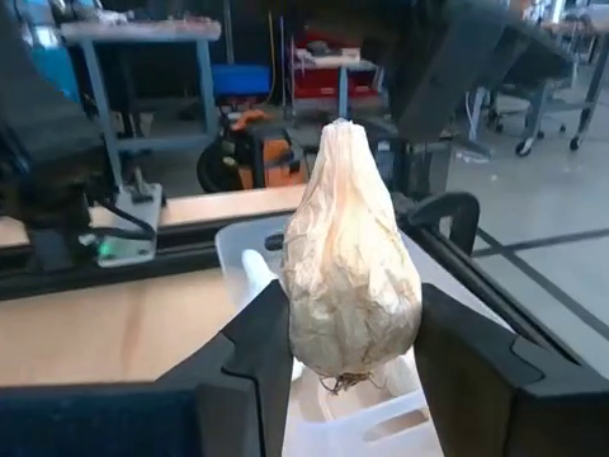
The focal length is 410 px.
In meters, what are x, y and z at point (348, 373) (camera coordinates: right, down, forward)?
(0.011, 0.035, 0.099)

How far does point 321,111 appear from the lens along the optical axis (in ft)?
12.04

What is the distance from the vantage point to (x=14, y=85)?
1.037ft

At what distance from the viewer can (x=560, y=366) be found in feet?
0.21

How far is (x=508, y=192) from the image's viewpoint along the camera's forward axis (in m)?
2.66

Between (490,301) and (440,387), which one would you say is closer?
(440,387)

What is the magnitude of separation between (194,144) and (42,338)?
218.4 cm

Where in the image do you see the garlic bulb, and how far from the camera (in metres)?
[345, 255], 0.097 metres

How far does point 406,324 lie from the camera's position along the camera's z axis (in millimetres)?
94

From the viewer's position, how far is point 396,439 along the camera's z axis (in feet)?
0.67

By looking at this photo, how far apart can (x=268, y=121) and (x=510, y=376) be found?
6.469 ft

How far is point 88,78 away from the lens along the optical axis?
2244 millimetres

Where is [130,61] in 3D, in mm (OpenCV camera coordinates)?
(-1039, -996, 2480)

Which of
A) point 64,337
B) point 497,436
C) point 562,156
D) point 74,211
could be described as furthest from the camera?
point 562,156

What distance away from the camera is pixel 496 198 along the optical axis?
2.58 metres

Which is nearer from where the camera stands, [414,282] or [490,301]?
[414,282]

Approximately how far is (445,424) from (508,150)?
380.8 cm
